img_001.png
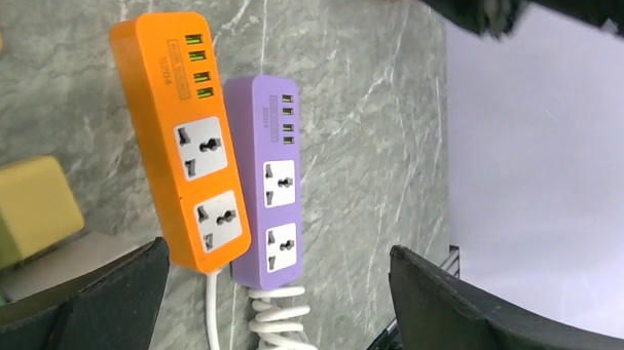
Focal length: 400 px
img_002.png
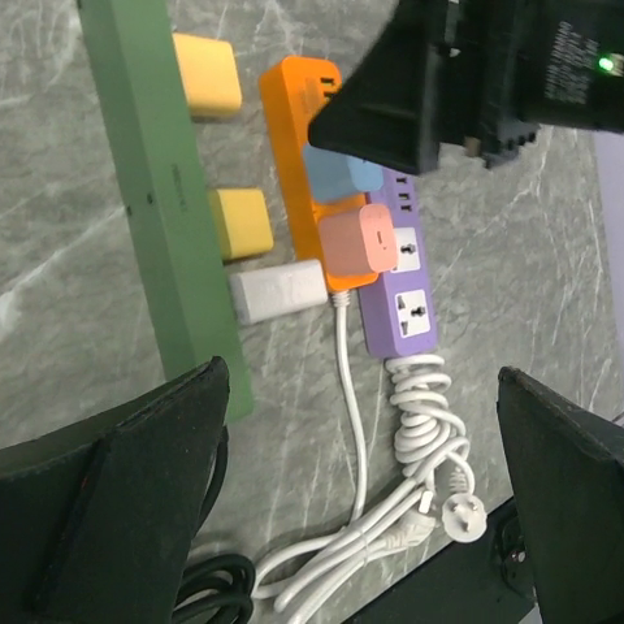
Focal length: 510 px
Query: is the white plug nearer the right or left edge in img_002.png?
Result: Right.
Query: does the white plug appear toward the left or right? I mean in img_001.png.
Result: Left.
